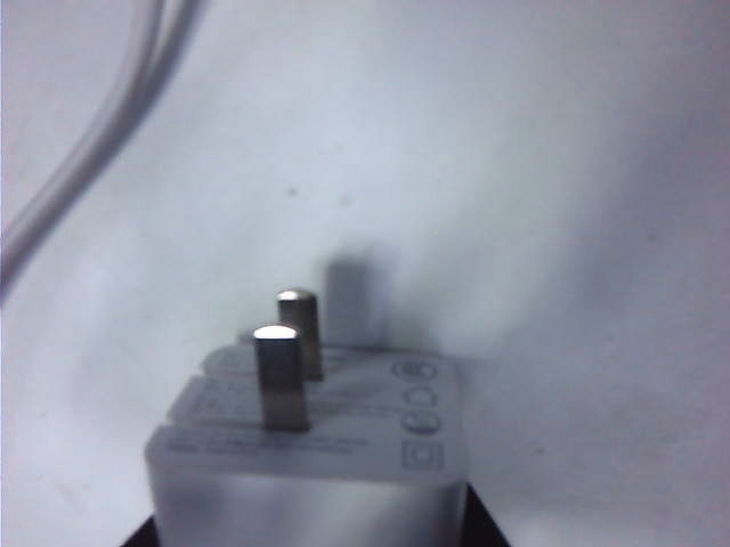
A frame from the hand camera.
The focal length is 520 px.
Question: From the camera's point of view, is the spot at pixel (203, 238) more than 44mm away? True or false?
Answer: True.

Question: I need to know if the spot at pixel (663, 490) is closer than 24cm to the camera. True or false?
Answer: True.

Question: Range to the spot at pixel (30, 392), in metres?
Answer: Approximately 0.110m.

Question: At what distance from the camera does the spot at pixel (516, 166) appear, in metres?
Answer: Depth: 0.081m.

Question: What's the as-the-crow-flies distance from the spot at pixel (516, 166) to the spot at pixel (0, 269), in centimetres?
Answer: Around 9.3cm.

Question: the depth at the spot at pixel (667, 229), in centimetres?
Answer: About 8.3cm.

